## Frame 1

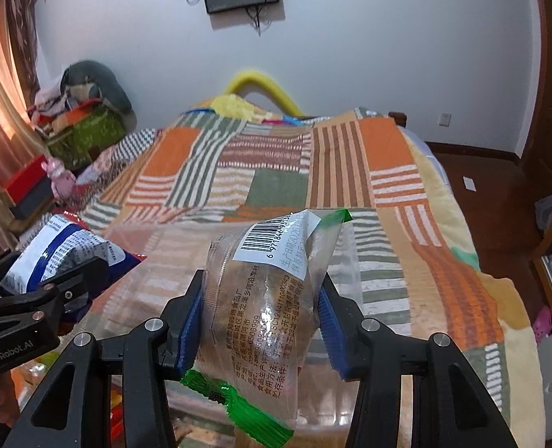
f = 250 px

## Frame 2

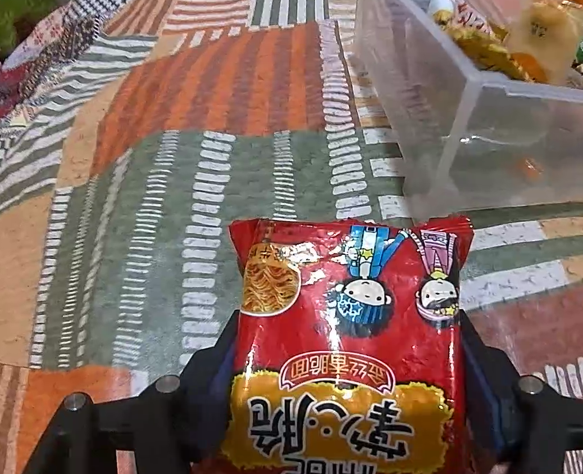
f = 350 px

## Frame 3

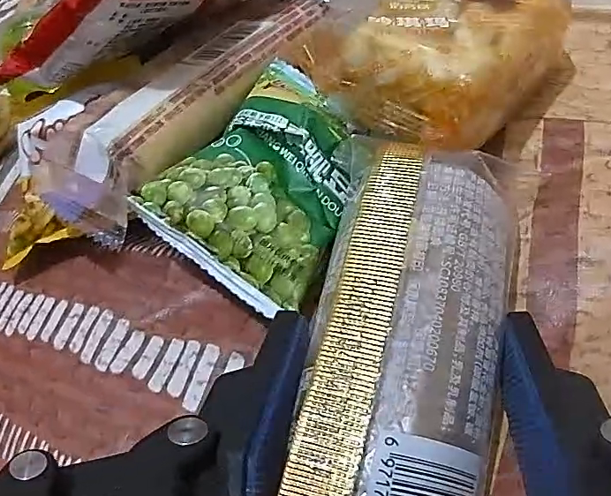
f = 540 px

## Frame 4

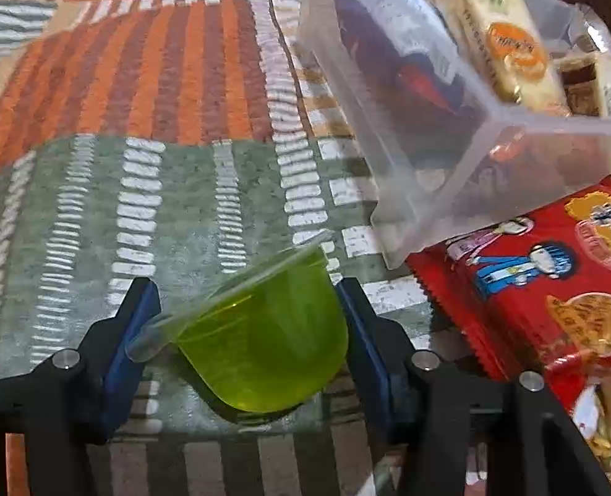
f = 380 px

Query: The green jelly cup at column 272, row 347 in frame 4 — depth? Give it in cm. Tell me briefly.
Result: Its depth is about 10.1 cm.
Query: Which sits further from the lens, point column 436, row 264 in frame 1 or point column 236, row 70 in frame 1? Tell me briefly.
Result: Point column 236, row 70 in frame 1, I'd say.
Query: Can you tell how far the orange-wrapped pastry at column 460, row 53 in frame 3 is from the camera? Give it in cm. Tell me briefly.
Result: It's roughly 13.3 cm from the lens.
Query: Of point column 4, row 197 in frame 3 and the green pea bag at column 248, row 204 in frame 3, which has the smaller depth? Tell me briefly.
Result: The green pea bag at column 248, row 204 in frame 3 is nearer the lens.
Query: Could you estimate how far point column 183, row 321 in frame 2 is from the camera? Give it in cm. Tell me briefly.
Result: Point column 183, row 321 in frame 2 sits about 13.2 cm away.
